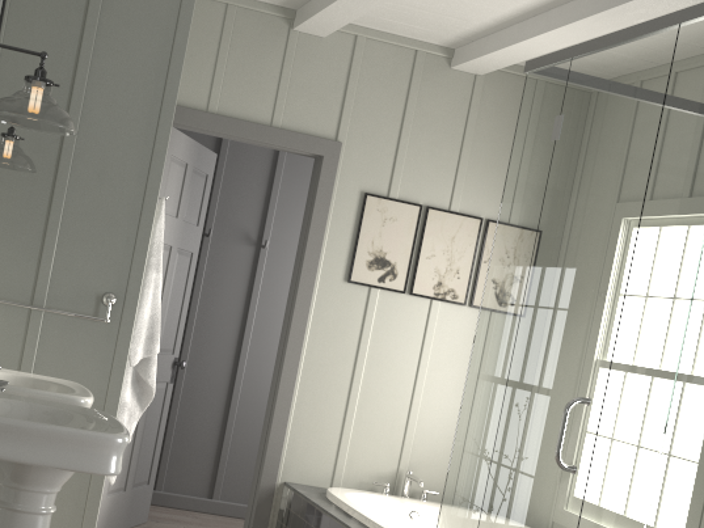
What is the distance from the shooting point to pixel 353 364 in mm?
5955

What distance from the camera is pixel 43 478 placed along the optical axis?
9.95 feet

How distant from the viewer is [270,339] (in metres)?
7.16

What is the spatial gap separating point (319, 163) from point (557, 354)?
241cm

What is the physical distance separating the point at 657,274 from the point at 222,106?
2.88m

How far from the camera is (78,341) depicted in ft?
14.7

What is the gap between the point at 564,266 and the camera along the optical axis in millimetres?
3841

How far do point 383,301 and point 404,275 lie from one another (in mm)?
171

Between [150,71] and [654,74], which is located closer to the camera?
[654,74]

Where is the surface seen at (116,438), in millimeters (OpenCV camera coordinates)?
(-610, 453, 2949)

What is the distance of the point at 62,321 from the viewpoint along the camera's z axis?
446cm

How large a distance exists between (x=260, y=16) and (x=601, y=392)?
3.01 meters

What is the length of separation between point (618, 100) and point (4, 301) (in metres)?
2.30

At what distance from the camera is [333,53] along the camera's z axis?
590cm

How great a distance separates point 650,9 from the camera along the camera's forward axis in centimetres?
467

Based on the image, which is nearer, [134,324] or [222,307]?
[134,324]

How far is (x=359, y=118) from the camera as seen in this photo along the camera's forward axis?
5947mm

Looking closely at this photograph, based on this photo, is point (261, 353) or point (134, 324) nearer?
point (134, 324)

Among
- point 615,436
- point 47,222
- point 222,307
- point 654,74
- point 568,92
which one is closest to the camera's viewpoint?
point 615,436

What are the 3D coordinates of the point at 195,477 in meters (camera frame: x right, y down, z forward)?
(-0.95, 1.31, 7.01)

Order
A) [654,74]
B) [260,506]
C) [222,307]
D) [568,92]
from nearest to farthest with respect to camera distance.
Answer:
[654,74] < [568,92] < [260,506] < [222,307]

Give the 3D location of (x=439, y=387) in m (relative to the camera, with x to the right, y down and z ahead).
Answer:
(0.45, 0.64, 6.11)

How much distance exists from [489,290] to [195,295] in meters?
3.05
